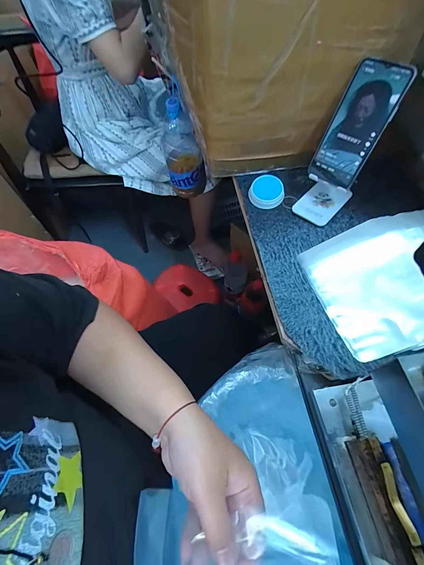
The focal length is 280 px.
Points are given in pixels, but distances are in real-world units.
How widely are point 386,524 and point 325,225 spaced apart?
39.0 centimetres

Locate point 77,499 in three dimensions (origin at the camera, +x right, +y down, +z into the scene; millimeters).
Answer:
(-124, 200, 257)

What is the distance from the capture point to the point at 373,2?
1.121 feet

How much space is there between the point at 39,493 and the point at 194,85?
0.561m

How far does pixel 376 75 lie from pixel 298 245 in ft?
0.824

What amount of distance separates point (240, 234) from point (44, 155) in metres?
0.723

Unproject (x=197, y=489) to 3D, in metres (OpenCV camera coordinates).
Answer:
(-0.013, 0.192, 0.257)

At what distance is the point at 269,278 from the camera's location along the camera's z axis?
42.7cm

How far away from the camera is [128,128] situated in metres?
0.899

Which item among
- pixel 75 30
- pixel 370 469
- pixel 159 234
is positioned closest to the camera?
pixel 370 469

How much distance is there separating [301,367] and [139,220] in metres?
0.982

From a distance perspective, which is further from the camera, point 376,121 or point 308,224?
point 308,224

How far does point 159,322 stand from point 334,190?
417mm

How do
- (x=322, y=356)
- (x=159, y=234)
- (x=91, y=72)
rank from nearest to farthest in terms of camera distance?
(x=322, y=356)
(x=91, y=72)
(x=159, y=234)

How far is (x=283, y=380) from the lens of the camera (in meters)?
0.500

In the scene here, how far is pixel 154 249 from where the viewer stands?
1348 mm

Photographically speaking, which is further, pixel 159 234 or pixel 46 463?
pixel 159 234

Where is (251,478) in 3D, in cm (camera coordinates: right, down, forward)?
(3.8, 18.9, 26.7)

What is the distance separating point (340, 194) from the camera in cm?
49.8

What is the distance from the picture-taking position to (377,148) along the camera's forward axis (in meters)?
0.549

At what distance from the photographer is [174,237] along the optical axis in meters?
1.297

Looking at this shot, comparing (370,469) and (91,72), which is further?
(91,72)

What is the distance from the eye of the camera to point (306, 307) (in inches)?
15.95
